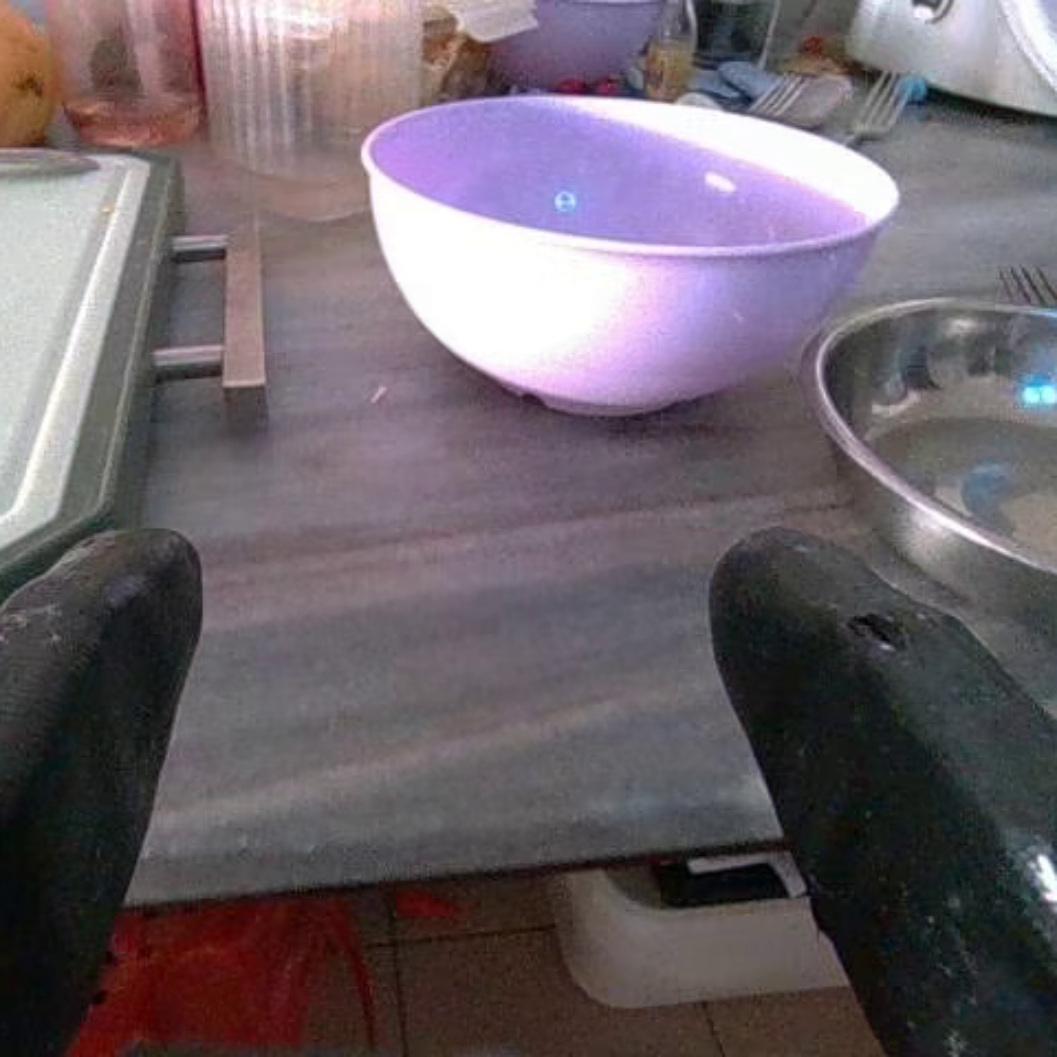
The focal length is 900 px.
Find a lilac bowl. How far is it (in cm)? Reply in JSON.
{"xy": [613, 254], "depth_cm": 19.4}
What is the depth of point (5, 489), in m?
0.185
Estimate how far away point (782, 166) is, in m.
0.270
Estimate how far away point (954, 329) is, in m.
0.255
